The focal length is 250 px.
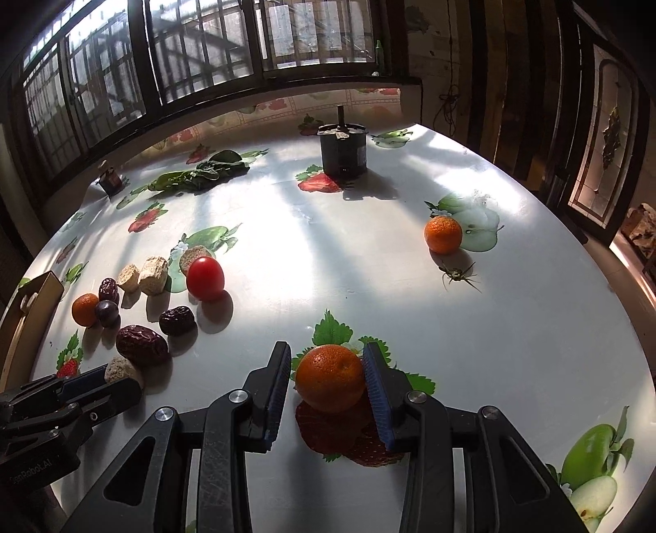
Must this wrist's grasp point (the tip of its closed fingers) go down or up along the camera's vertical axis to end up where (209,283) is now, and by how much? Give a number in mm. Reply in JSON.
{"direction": "up", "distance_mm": 37}

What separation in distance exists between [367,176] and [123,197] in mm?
523

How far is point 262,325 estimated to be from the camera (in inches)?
6.21

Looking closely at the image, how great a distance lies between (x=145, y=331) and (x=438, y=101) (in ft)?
4.67

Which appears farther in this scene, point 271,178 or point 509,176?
point 271,178

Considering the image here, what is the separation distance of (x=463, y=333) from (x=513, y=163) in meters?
1.23

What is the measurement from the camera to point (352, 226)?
0.22 meters

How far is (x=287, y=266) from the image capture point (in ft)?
0.63

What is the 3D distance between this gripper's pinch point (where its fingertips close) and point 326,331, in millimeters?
22

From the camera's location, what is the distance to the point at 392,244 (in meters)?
0.20

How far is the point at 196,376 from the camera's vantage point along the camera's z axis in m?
0.14

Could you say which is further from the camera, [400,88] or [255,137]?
[400,88]

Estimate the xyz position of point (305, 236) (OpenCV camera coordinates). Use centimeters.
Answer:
(-1.6, -4.0, 21.5)

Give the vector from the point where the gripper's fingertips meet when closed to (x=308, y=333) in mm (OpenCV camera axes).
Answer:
(-11, -6, 21)

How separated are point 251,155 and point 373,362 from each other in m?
0.42

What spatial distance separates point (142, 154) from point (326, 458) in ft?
2.53

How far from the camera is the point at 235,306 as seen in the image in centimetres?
17.1

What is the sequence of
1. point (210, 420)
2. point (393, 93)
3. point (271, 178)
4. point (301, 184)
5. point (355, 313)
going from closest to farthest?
point (210, 420) < point (355, 313) < point (301, 184) < point (271, 178) < point (393, 93)

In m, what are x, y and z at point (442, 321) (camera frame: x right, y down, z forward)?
(0.074, 0.024, 0.145)

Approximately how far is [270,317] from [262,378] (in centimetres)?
7.5

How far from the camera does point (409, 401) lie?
0.246 feet

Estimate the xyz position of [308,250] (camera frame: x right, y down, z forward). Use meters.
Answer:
(-0.012, -0.027, 0.202)

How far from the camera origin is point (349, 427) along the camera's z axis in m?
0.11

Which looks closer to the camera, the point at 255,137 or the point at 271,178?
the point at 271,178

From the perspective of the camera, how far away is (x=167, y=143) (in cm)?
48.2

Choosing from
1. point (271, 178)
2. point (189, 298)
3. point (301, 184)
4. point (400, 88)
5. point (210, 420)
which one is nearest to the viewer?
point (210, 420)

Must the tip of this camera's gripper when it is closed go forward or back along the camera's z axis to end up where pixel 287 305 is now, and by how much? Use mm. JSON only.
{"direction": "forward", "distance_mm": 37}
